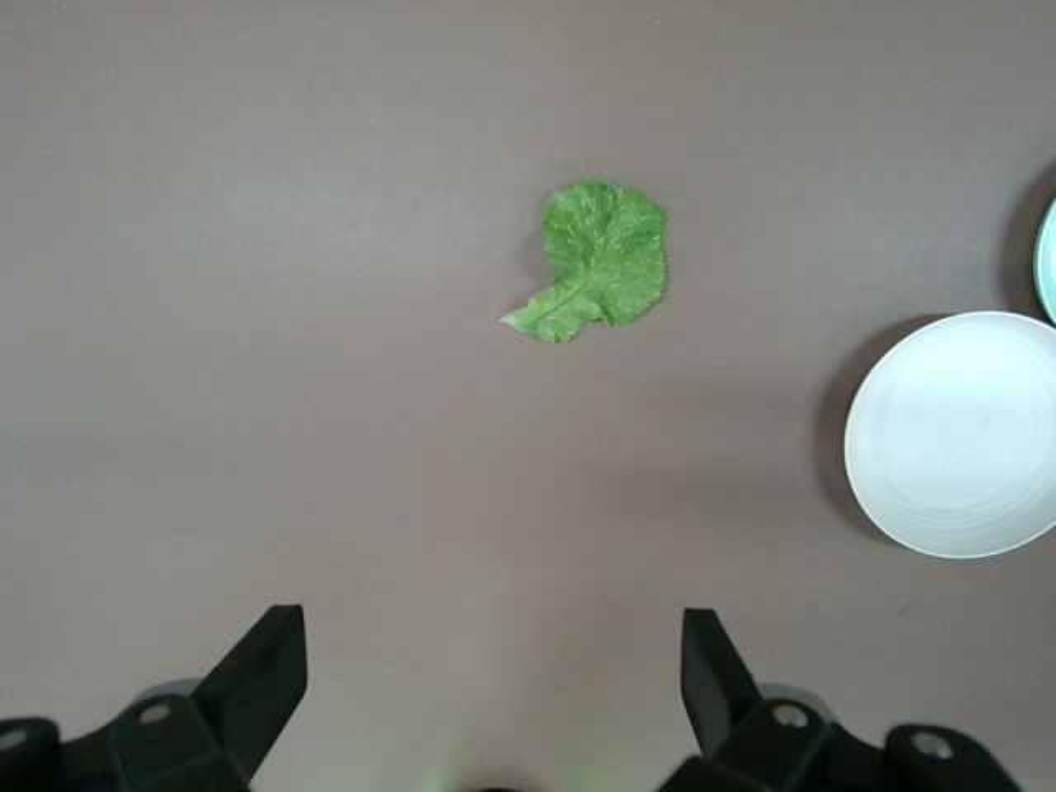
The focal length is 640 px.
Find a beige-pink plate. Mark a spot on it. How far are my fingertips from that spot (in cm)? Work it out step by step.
Where the fingertips would meet: pixel (493, 644), depth ≈ 16.4 cm
Beige-pink plate: pixel (957, 434), depth ≈ 58.3 cm
Forward = object depth − fingertip depth = 58.3 − 16.4 = 41.9 cm
Right of the fingertips ≈ 40.0 cm
Down from the fingertips ≈ -3.3 cm
Total distance = √(forward² + right² + down²) = √(41.9² + 40.0² + (-3.3)²) = 58.0 cm
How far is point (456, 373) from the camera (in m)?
0.604
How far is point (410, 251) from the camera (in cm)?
58.7
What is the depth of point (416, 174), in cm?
57.5
